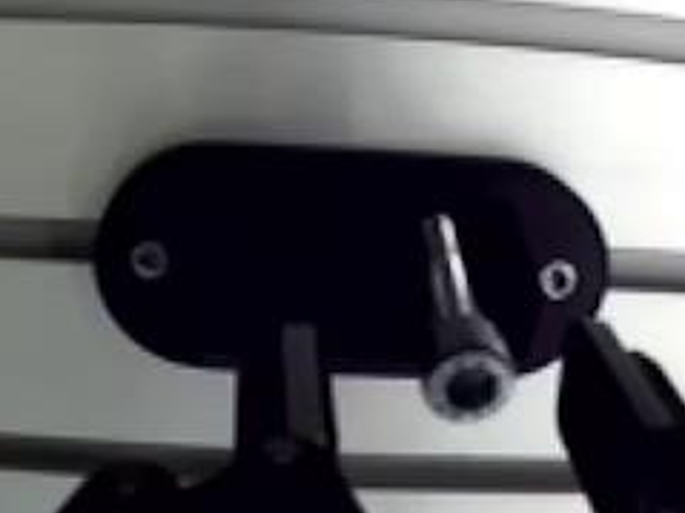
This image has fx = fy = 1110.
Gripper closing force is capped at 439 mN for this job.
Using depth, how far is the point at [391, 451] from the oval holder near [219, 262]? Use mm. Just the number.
62
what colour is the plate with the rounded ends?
Black, maybe a slight purple tint.
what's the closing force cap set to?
The closing force is capped at 439 mN.
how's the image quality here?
Blurry and low-res, with deep shadows.
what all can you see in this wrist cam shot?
A rounded plate with two fasteners, a metal rod-like part with a hollow round end, two gripper fingers and a grooved surface behind.
